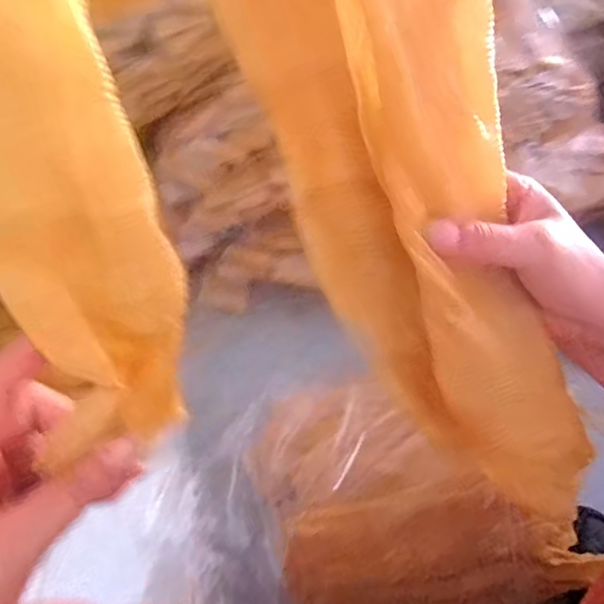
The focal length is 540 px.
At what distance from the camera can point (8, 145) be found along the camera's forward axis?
0.634 feet

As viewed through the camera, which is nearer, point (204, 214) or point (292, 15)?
point (292, 15)

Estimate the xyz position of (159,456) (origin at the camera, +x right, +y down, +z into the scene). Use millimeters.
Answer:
(-202, 218, 836)

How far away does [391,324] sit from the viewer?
28.8 cm

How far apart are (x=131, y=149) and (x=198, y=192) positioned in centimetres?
65.9

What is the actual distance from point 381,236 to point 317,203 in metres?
0.04

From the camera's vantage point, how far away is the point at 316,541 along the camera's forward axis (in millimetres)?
641

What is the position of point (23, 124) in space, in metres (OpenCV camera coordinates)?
(-0.096, -0.063, 0.193)

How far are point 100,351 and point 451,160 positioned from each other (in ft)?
0.59

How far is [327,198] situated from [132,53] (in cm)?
61.2

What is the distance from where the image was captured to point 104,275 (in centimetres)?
22.5

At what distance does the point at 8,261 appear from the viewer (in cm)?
20.7

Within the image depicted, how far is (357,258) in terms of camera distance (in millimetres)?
281

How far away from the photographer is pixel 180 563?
2.162 feet

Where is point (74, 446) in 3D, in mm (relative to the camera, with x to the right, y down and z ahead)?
(-95, 59, 248)

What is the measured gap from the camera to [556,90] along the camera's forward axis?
86.8 centimetres

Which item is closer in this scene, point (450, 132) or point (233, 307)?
point (450, 132)

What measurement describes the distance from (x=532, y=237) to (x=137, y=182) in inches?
7.41

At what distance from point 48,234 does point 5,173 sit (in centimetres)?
2.6

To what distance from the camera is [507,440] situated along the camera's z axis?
290 mm

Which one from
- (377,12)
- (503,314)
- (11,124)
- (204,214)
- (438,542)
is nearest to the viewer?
(11,124)

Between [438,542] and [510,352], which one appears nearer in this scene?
[510,352]

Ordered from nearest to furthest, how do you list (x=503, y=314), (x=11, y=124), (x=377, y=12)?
(x=11, y=124) → (x=377, y=12) → (x=503, y=314)
